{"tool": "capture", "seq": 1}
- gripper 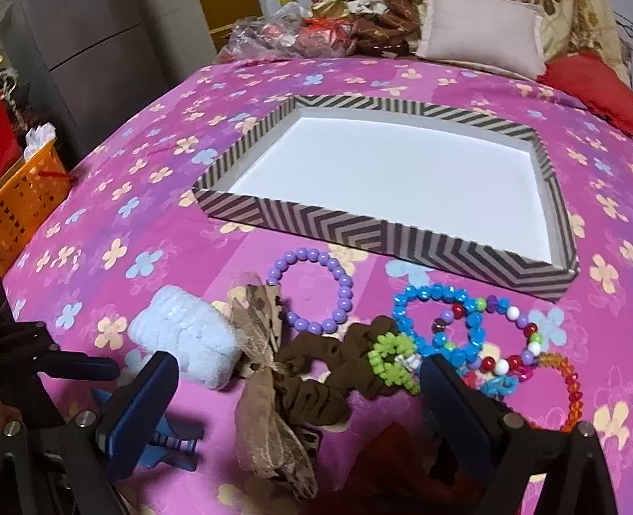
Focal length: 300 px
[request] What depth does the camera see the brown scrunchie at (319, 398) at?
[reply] 0.138 meters
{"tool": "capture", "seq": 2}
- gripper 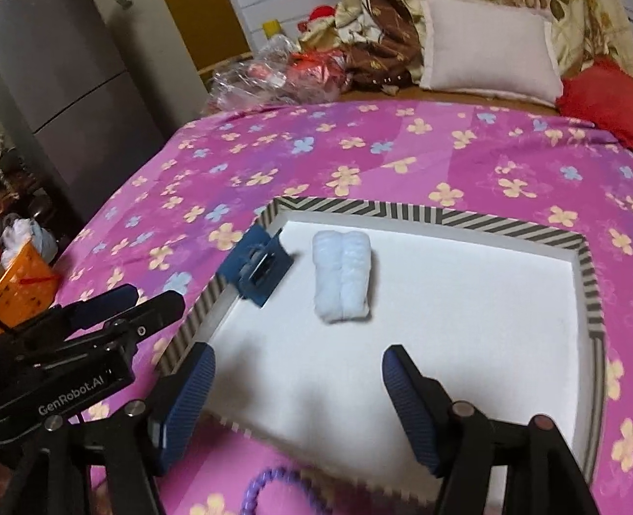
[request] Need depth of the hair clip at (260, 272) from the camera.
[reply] 0.281 meters
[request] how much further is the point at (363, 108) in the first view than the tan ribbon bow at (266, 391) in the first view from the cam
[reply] 0.224 meters
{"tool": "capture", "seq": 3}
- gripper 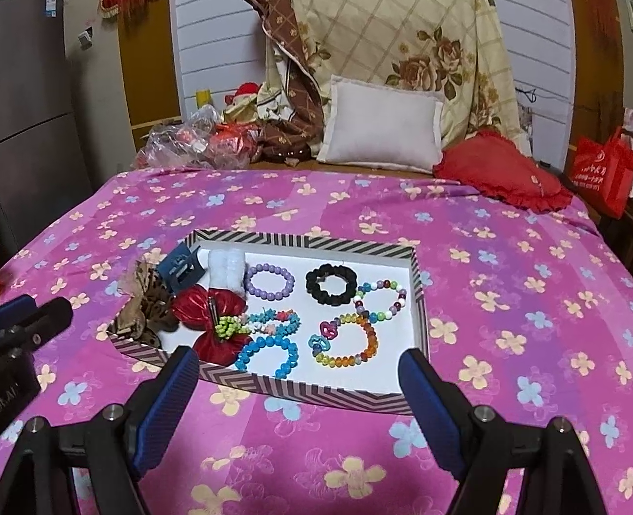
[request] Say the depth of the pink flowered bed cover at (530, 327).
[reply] 0.306 meters
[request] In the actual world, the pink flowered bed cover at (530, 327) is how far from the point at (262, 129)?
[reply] 0.985 meters
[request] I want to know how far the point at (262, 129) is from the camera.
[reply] 0.984 meters
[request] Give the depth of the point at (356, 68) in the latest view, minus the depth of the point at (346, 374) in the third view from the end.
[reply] 0.795 meters
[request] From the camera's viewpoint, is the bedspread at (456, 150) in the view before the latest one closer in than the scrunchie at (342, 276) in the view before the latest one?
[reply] No
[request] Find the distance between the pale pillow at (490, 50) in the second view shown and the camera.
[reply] 0.536 meters
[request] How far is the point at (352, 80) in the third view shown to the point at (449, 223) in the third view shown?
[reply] 0.758 meters
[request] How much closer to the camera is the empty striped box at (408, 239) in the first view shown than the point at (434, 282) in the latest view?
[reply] 0.193 meters
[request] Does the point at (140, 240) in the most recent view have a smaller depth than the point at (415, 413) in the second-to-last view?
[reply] No
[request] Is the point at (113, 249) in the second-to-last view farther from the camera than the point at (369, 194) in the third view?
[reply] No
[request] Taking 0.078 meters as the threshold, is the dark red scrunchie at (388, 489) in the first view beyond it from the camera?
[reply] Yes
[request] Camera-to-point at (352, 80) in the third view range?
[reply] 0.982 meters
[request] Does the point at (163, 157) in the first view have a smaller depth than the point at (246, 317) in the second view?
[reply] No
